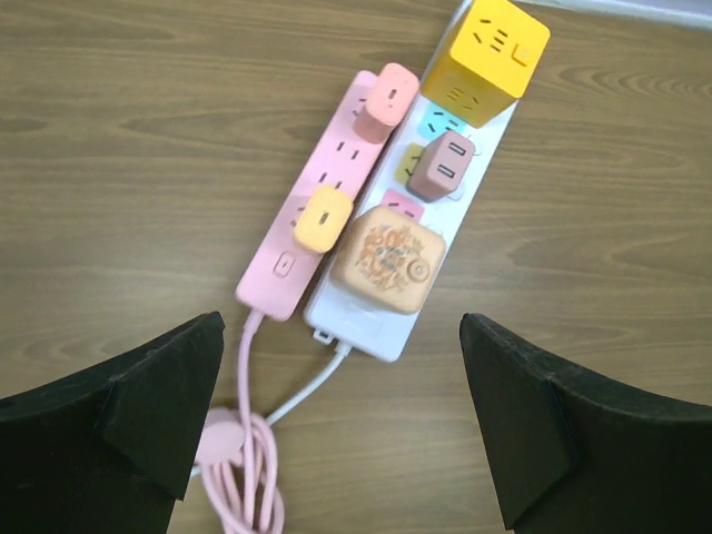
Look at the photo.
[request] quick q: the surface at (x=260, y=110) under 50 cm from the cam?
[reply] Yes.
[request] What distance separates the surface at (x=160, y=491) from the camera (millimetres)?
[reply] About 104 mm.
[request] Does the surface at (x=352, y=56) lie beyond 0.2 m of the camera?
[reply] Yes.
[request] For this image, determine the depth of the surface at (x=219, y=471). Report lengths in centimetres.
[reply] About 30.8 cm.
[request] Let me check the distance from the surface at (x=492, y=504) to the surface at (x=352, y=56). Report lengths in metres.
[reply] About 0.401 m.
